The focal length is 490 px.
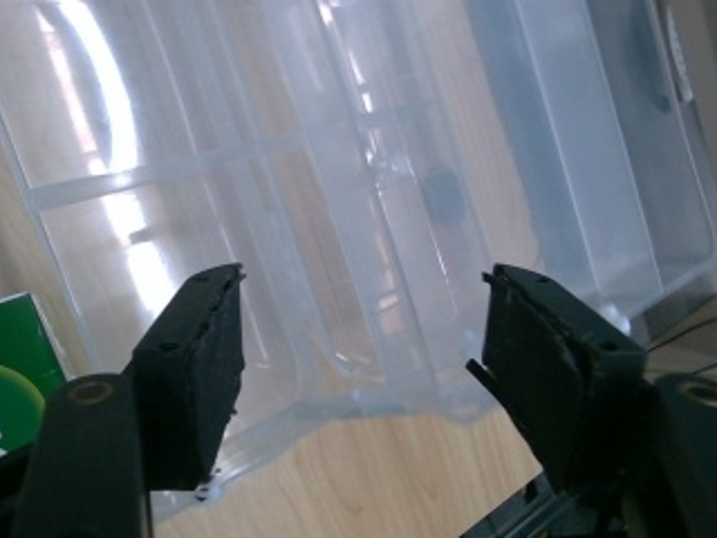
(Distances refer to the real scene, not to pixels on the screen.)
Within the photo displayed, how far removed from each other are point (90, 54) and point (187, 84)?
0.06 metres

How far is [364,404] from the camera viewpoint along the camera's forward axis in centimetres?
34.3

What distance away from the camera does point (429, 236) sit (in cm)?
38.2

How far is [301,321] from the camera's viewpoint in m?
0.32

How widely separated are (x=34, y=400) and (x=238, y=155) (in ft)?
0.61

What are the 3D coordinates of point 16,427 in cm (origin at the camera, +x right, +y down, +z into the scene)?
(-12.9, 6.0, 17.3)

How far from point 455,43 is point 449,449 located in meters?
0.33

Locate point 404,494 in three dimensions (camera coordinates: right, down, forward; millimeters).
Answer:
(33, 163, 354)

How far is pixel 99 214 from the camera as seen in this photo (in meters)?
0.26

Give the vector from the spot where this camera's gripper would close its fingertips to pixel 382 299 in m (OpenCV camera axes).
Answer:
(0.016, 0.013, 0.243)

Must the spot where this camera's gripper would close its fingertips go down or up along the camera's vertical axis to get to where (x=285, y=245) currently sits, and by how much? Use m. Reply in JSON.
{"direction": "up", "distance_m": 0.024}

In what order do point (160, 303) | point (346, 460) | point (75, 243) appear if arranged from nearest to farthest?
point (75, 243)
point (160, 303)
point (346, 460)

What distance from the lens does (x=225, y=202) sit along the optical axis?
300mm

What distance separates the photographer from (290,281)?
12.58 inches

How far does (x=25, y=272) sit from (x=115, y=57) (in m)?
0.13

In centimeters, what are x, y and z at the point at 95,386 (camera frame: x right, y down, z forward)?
(-3.6, 1.6, 6.4)

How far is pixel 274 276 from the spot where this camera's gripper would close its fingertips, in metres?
0.21

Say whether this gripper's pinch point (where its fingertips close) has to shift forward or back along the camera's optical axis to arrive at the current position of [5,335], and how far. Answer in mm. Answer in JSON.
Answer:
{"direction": "forward", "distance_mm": 61}

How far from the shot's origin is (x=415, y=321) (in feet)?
1.21

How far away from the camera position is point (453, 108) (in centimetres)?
40.3

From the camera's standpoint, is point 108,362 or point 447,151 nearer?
point 108,362

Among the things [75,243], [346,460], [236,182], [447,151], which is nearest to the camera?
[75,243]

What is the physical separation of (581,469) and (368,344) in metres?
0.28

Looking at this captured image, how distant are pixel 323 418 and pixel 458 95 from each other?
27.7cm

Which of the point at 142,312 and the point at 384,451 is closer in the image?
the point at 142,312

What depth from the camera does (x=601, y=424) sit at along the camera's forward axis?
0.07 metres
